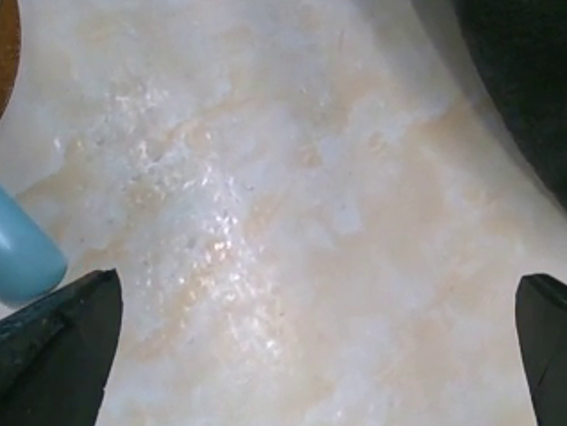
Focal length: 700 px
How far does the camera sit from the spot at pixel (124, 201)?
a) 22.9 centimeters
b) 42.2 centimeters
a
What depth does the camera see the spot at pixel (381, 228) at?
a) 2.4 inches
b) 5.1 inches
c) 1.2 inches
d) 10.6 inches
d
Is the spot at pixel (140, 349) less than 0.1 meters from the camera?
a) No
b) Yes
a
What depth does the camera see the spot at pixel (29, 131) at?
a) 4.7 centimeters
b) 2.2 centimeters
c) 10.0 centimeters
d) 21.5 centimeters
d
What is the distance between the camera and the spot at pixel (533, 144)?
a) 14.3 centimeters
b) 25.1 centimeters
b
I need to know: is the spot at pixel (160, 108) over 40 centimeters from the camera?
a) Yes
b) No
b
